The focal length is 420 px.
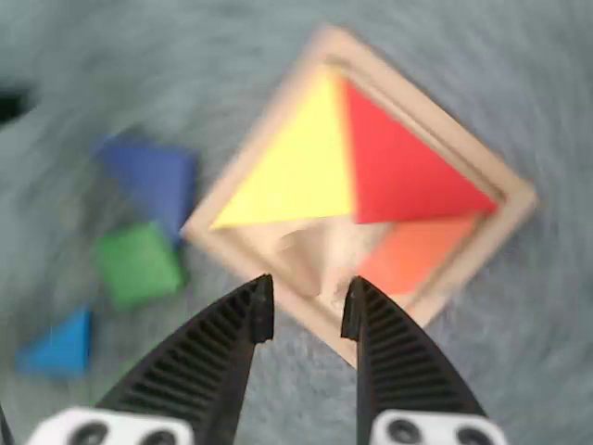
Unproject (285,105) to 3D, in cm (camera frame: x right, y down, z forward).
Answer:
(-1.0, -5.5, 19.4)

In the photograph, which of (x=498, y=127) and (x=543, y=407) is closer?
(x=498, y=127)

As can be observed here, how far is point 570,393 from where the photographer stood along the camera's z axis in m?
0.221

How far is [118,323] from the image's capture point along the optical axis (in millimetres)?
218

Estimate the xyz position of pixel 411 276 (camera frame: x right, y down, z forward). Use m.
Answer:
(0.052, 0.027, 0.207)

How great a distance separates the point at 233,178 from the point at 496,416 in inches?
7.28

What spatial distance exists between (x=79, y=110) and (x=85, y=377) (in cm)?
13.8

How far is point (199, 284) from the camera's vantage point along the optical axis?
8.47 inches

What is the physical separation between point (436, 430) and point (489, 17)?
7.39 inches

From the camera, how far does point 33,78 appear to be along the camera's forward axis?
0.660ft

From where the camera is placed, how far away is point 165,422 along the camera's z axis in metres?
0.073

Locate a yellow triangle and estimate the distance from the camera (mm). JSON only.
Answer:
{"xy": [296, 171], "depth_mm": 201}

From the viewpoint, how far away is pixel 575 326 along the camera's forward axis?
21.5 cm

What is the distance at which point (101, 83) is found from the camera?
0.659 feet

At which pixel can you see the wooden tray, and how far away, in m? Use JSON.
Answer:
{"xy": [519, 200], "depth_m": 0.197}

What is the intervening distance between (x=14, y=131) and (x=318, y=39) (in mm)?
155

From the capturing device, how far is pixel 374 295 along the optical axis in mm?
120

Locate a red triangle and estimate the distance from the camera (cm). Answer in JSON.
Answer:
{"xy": [397, 171], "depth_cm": 19.6}
